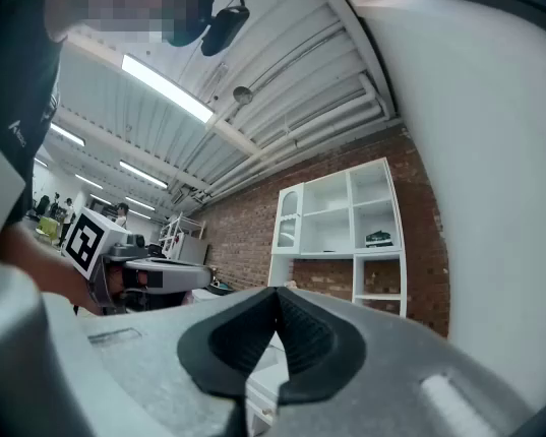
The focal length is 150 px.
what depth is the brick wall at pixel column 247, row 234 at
Roughly 244 cm.
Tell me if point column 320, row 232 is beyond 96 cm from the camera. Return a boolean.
True
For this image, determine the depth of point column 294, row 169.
Depth: 217 cm.
